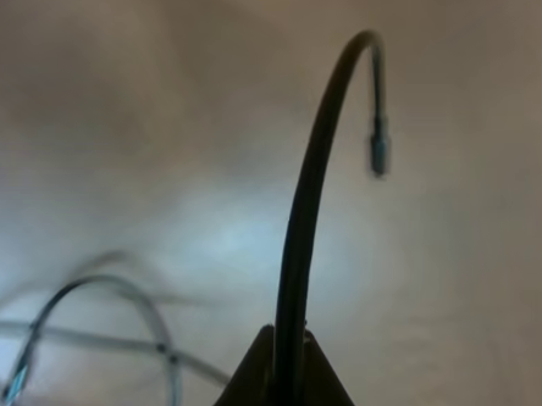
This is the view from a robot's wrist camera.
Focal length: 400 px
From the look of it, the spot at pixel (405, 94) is 36 cm from the camera.
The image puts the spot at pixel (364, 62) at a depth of 34 cm.
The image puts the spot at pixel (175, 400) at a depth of 34 cm.
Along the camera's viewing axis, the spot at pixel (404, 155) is 36 cm out.
